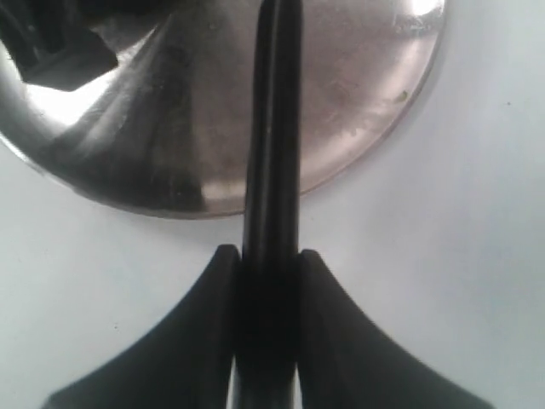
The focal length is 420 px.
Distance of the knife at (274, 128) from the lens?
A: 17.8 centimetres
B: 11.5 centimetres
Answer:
B
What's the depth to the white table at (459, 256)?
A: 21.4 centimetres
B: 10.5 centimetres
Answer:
A
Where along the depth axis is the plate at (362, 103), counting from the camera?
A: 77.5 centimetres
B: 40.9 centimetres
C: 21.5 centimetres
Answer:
C
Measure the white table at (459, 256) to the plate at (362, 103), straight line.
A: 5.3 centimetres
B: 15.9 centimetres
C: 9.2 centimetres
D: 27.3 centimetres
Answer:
C
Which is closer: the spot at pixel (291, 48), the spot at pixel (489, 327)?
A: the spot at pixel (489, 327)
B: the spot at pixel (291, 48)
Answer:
B
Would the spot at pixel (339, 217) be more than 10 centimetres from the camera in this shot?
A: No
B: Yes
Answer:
B
